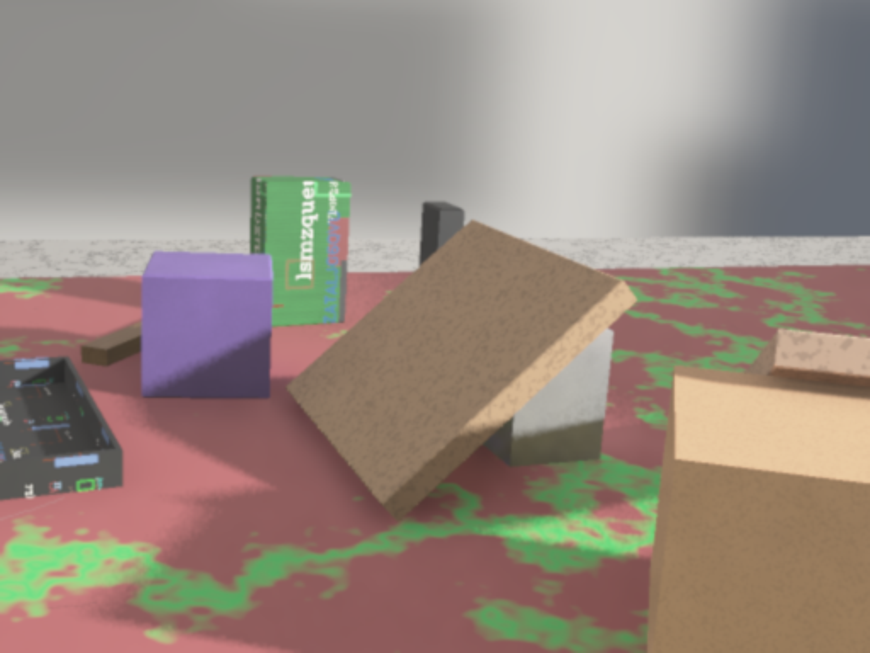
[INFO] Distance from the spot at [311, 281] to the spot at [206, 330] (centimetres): 13.4
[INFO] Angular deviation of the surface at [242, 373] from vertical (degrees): 0
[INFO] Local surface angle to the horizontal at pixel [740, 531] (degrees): 90
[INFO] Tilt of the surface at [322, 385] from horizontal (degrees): 42
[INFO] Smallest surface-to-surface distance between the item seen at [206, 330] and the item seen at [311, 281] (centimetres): 6.6
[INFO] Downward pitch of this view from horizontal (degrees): 14
